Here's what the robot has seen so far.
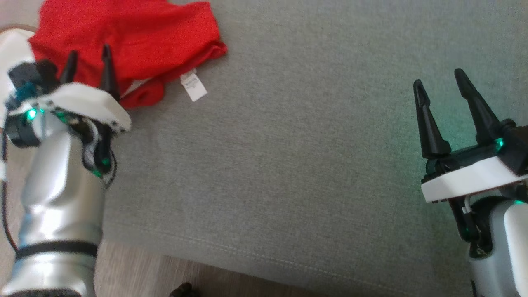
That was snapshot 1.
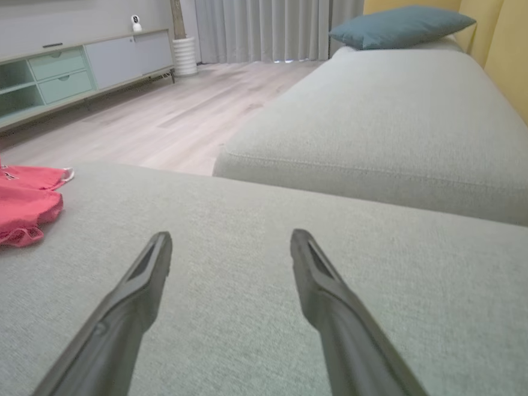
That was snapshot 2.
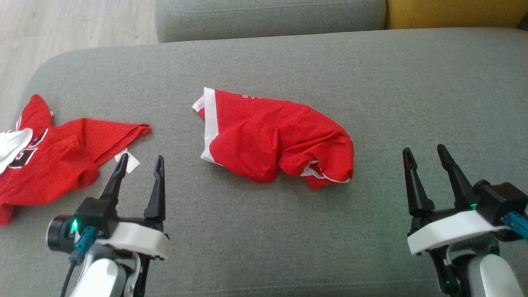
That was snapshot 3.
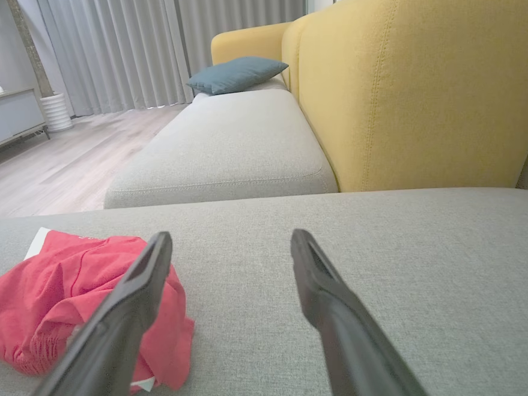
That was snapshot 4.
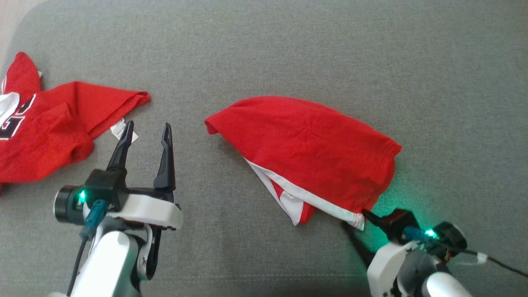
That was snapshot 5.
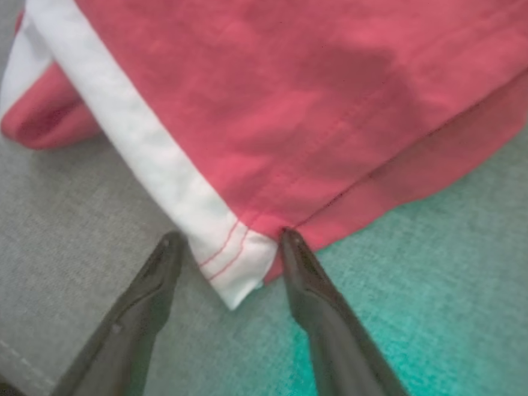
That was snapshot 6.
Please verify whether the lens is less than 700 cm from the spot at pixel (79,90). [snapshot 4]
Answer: yep
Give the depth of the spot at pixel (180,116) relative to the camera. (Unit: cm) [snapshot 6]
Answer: ~9.9 cm
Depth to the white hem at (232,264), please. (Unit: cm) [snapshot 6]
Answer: ~9.2 cm
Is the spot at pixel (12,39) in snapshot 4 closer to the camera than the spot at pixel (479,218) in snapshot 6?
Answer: nope
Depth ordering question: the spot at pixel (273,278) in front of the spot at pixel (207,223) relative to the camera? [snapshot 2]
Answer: yep
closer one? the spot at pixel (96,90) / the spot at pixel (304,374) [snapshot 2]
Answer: the spot at pixel (304,374)
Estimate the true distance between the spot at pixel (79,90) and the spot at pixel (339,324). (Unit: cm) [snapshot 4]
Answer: ~448.3 cm
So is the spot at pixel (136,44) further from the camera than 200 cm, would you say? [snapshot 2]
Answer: yep
